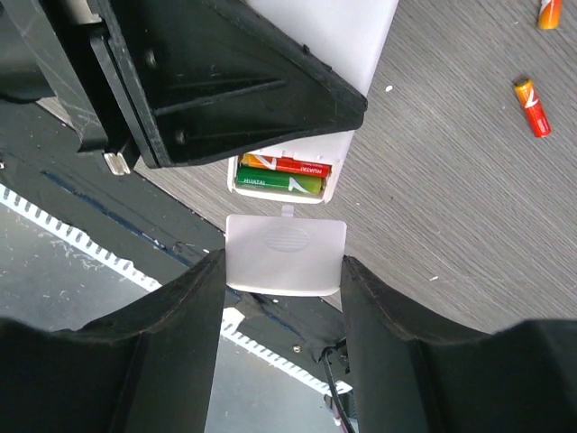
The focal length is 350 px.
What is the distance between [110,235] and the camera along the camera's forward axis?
1.160 feet

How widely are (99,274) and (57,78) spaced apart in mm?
333

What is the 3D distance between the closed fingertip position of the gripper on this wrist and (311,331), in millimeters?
274

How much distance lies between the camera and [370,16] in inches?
4.74

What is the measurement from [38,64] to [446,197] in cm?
27.7

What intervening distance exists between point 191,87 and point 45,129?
0.814 ft

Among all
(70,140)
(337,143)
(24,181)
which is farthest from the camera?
(24,181)

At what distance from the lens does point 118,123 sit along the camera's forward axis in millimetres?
121

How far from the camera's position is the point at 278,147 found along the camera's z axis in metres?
0.156

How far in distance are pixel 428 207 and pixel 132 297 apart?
33.1cm

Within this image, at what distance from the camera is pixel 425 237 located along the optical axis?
31.2 centimetres

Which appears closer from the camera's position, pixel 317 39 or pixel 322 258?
pixel 317 39

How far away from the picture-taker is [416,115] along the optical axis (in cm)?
25.6

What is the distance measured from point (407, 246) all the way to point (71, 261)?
0.351 meters

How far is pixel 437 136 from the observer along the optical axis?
0.263 m

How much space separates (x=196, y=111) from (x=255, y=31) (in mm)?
37

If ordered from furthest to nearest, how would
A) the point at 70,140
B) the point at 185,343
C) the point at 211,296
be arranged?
the point at 70,140 > the point at 211,296 > the point at 185,343

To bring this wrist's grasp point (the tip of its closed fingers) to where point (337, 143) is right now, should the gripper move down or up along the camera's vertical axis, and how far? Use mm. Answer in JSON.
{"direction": "up", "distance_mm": 50}

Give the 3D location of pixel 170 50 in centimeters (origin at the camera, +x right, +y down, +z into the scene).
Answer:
(-3.9, -5.4, 11.6)

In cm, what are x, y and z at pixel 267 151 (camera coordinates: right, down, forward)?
(-1.0, -2.9, 15.7)

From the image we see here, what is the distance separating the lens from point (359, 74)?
134mm

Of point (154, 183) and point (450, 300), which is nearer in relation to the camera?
point (154, 183)

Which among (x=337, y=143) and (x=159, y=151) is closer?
(x=159, y=151)

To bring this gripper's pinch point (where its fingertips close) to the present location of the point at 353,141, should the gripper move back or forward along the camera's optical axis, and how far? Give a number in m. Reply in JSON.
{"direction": "forward", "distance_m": 0.124}

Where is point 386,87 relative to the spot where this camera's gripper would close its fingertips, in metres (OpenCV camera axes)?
(0.071, -0.109, 0.099)

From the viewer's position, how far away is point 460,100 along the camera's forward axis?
24.7cm

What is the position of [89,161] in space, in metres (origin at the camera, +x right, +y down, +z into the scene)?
(-0.178, -0.048, 0.311)
